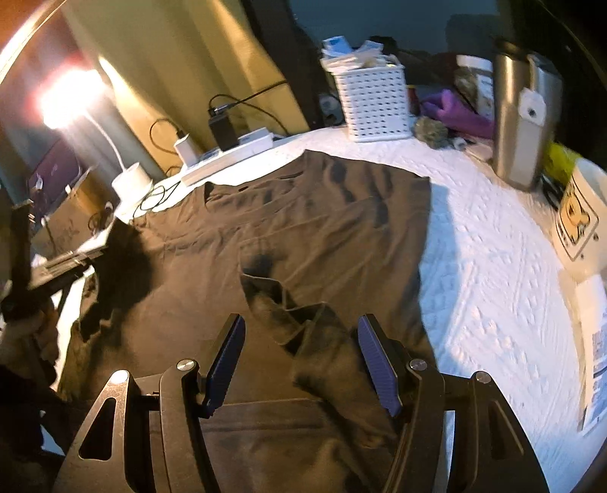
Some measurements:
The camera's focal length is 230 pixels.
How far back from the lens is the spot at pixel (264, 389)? 136 mm
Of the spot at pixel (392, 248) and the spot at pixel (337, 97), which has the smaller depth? the spot at pixel (392, 248)
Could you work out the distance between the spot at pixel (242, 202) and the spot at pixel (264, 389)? 216 mm
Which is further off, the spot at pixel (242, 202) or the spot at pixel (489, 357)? the spot at pixel (242, 202)
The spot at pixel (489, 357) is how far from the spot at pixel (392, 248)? 109 mm
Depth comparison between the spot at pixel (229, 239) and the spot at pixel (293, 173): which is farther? the spot at pixel (293, 173)
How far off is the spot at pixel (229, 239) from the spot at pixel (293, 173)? 119 mm
